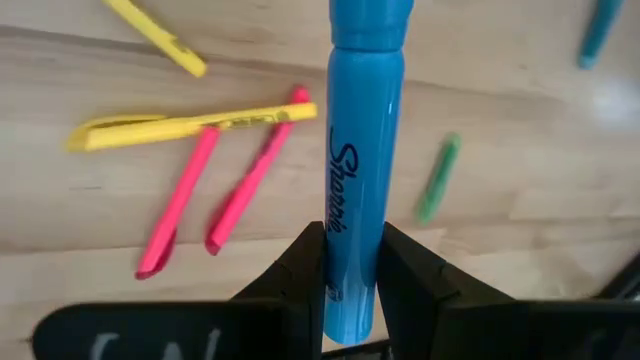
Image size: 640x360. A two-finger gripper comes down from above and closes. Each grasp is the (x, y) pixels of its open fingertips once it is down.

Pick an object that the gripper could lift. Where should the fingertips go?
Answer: [[63, 159], [219, 159]]

